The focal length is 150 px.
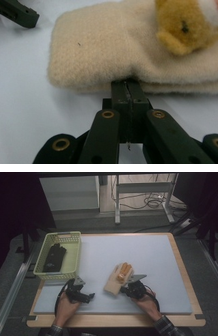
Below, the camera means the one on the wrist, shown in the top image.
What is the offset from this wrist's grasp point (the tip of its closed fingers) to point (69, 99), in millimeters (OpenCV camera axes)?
(-44, 8, 12)

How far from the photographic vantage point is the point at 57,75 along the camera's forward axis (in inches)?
3.46

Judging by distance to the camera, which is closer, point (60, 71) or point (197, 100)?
point (60, 71)

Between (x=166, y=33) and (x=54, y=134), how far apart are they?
0.342 feet

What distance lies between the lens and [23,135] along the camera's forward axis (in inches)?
4.47

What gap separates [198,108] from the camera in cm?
10.8

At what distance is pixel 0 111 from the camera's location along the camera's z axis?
12.5 cm

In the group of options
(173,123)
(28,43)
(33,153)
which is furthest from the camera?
(28,43)

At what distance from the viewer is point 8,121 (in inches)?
4.73

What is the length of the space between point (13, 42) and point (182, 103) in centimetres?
18.0

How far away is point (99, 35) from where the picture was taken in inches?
3.78

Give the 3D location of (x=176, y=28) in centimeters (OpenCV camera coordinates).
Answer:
(4.4, -3.5, 9.5)

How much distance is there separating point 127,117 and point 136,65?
3.1cm

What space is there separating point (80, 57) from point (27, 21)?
0.107 m

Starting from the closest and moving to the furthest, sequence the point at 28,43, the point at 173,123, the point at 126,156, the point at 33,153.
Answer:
the point at 173,123
the point at 126,156
the point at 33,153
the point at 28,43

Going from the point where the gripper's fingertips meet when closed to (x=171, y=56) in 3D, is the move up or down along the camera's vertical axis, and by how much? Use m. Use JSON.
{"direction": "up", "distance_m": 0.022}

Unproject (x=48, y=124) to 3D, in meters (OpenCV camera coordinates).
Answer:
(-0.047, 0.033, 0.116)

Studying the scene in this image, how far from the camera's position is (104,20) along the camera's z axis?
0.384ft

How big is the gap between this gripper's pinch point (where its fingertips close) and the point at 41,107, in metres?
0.069

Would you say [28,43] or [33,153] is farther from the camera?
[28,43]

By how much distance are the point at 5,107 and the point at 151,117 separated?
0.124 metres

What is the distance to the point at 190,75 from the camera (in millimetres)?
87

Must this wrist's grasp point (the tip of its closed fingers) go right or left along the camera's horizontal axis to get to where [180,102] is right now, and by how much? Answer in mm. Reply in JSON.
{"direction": "right", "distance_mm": 44}

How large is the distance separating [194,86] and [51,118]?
0.113 meters

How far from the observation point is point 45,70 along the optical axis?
142 millimetres

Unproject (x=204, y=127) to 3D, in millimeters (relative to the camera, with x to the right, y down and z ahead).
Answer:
(66, 31, 101)
